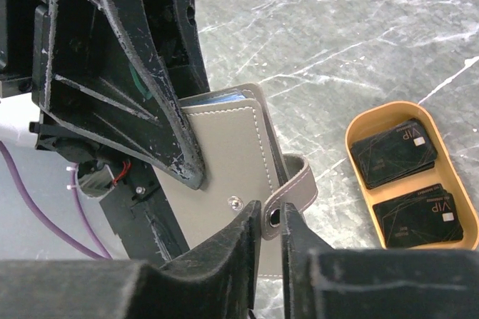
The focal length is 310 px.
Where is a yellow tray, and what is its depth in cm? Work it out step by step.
Position in the image: (387, 115)
Edges: (364, 201), (453, 167)
Span in pixels = √((453 - 364)² + (201 - 167)²) = 95 px
Physical span ≈ 10.7 cm
Distance from the camera = focal length · physical span / span in pixels = 310 · 10.7 / 95 = 34.9 cm
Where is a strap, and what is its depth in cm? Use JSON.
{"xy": [297, 193], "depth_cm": 16.0}
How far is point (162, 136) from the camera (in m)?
0.15
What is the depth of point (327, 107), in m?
0.43
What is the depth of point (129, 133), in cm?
15.7
